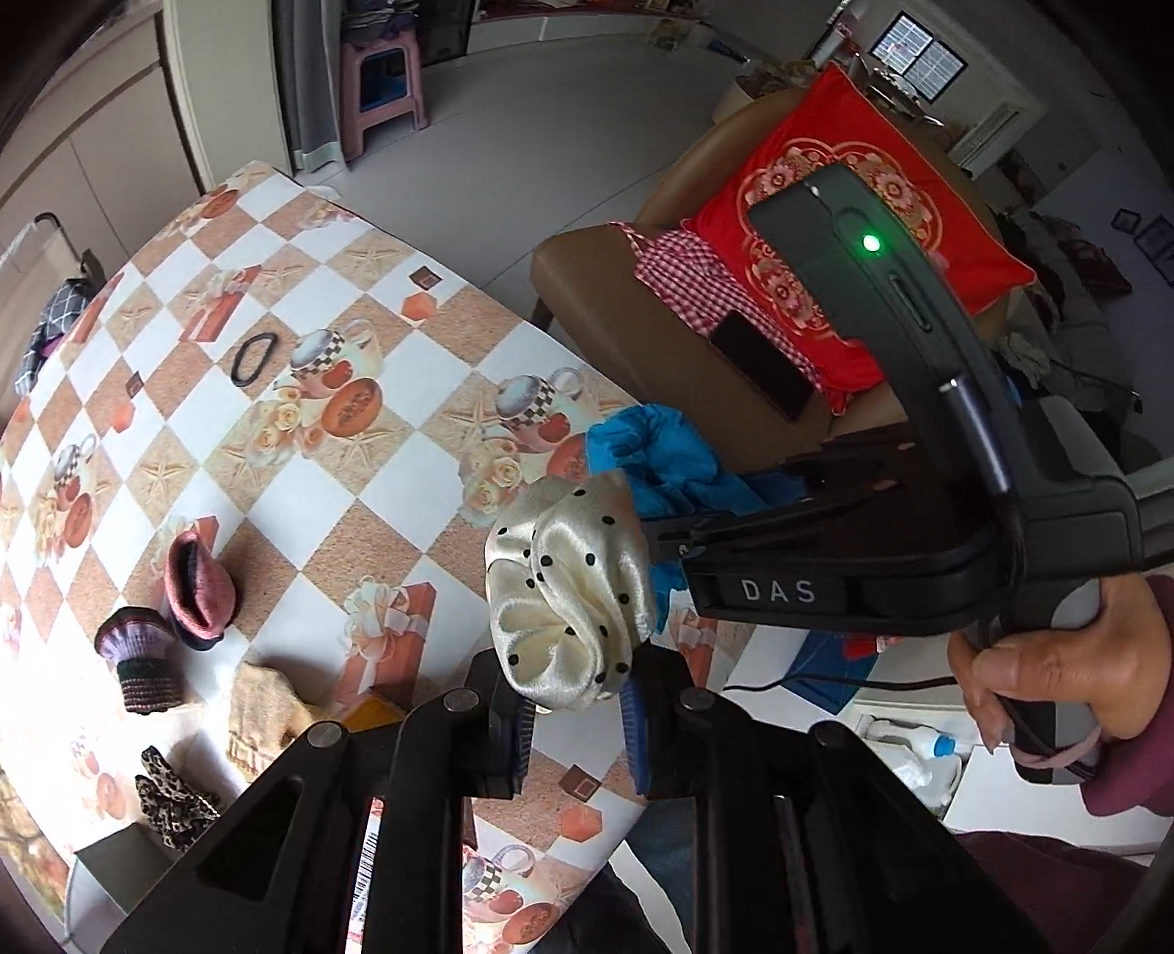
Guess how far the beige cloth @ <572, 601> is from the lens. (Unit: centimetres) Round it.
9
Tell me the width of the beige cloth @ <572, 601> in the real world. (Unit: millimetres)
33
